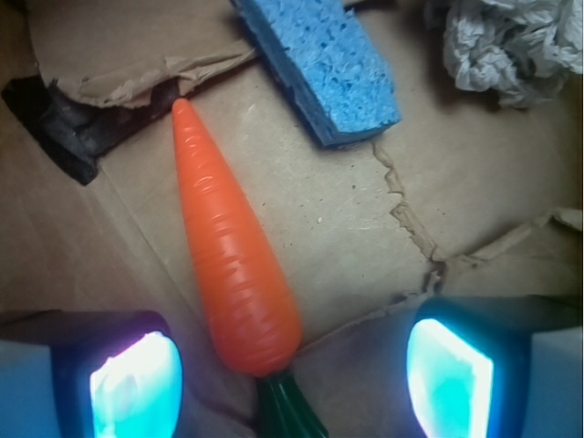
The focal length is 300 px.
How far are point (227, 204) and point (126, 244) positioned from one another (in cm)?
4.6

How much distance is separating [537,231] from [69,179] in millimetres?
168

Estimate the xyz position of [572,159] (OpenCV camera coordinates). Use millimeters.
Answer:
(116, -25, 106)

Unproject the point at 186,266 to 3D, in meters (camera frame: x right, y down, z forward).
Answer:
(-0.034, 0.016, 0.111)

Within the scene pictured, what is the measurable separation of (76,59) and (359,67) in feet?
0.349

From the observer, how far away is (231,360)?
0.092 m

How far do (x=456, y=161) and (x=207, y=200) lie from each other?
93 millimetres

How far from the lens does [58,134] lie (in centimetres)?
10.4

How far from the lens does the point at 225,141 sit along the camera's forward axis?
0.113m

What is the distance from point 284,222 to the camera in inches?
4.45

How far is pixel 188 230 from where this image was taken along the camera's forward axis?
100mm

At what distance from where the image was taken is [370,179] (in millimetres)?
113

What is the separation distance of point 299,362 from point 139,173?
0.091 meters

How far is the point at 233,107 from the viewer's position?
11.3cm

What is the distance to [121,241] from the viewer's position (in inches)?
4.40

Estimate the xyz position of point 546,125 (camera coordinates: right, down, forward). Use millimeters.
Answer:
(105, -38, 107)

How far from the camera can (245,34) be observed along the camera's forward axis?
11.0 cm

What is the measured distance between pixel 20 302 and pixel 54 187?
0.043 metres
